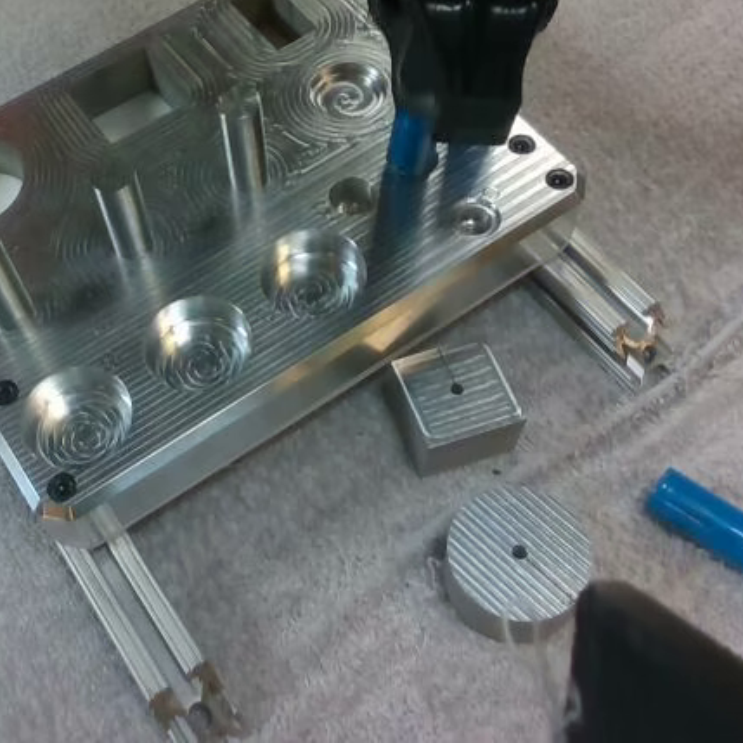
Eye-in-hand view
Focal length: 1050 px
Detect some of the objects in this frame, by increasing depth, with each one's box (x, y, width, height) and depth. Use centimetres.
1. round metal disc: [443, 487, 148, 156], 36.9 cm
2. silver metal peg: [94, 166, 58, 92], 37.8 cm
3. silver metal peg: [216, 83, 52, 109], 39.0 cm
4. metal square block: [388, 345, 137, 131], 39.9 cm

